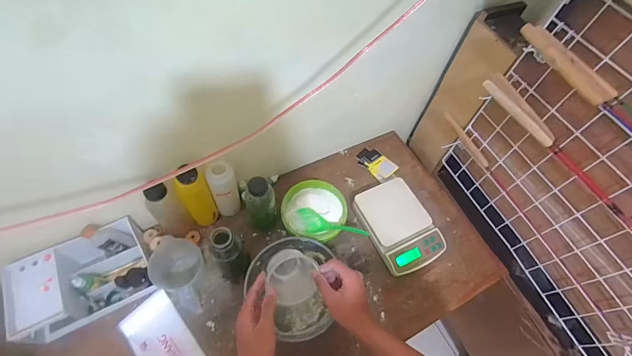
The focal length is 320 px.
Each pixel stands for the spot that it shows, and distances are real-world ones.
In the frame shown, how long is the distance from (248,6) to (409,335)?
2.415 ft

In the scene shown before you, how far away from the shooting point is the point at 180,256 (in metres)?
0.702

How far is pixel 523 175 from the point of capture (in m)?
0.711

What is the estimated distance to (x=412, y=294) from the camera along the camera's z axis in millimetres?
739

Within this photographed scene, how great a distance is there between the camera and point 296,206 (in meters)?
0.778

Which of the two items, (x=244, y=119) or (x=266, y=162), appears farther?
(x=266, y=162)

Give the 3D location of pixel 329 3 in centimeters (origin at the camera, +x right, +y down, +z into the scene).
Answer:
(2.5, -31.8, 57.6)

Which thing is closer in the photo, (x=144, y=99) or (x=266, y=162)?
(x=266, y=162)

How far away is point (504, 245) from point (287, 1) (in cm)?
78.0

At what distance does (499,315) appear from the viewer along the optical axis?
93.0cm

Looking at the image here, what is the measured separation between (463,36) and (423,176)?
0.364m

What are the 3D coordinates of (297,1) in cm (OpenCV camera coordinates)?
(-3.3, -32.4, 57.8)

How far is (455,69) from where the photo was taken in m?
0.800

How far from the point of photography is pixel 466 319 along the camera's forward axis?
1042mm

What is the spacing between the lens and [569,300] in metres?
0.701

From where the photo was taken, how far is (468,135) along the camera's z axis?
806 mm

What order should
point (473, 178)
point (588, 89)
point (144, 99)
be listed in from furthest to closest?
point (144, 99) → point (473, 178) → point (588, 89)

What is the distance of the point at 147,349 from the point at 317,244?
0.396 meters

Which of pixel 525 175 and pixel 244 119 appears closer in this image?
pixel 244 119

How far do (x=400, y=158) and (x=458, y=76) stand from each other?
261 millimetres

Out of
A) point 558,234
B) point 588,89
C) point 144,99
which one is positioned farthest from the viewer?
point 144,99

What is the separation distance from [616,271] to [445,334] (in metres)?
0.922

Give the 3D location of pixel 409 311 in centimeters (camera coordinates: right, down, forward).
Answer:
(21.0, 30.2, 71.3)
